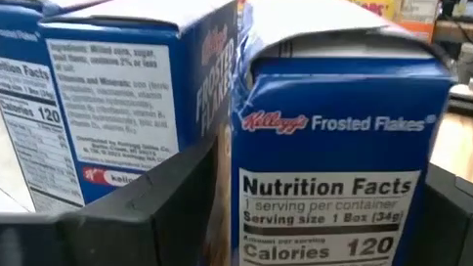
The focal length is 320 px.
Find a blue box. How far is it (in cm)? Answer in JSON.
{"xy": [342, 83], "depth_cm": 5.5}
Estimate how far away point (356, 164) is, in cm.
6.2
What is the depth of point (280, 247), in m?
0.071
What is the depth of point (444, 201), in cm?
6.5
